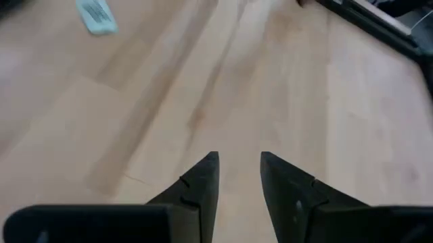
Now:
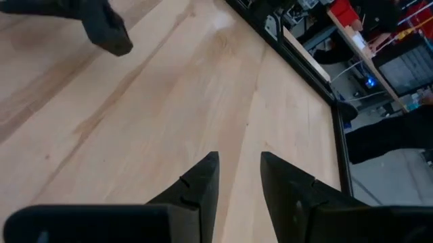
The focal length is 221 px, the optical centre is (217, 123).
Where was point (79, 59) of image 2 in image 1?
[173, 66]
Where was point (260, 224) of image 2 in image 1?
[363, 197]
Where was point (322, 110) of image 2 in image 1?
[407, 69]
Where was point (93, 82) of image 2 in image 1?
[188, 83]
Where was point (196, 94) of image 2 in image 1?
[274, 78]
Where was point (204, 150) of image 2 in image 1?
[293, 130]
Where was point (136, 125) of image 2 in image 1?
[230, 115]
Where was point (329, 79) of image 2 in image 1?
[410, 32]
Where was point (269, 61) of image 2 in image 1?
[336, 28]
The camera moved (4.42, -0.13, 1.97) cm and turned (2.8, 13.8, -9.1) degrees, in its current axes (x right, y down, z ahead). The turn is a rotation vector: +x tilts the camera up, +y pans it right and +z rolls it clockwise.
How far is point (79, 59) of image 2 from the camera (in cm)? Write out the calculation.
Same point in image 1: (173, 66)
Lens distortion: small
Without the rotation = (173, 66) rotated by (-2.8, -13.8, 9.1) degrees = (125, 63)
Parallax in x = 125 - 79 = 46 px
Pixels from centre = 125 - 217 = -92 px
Depth = (focal length * move right - pixels from centre * move ahead) / parallax = (221 * 4.42 - (-92) * 1.97) / 46 = (976.82 - (-181.24)) / 46 = 1158.06 / 46 = 25.2 cm
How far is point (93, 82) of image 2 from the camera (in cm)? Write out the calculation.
Same point in image 1: (188, 83)
Lens distortion: small
Without the rotation = (188, 83) rotated by (-2.8, -13.8, 9.1) degrees = (138, 83)
Parallax in x = 138 - 93 = 45 px
Pixels from centre = 138 - 217 = -79 px
Depth = (focal length * move right - pixels from centre * move ahead) / parallax = (221 * 4.42 - (-79) * 1.97) / 45 = (976.82 - (-155.63)) / 45 = 1132.45 / 45 = 25.2 cm
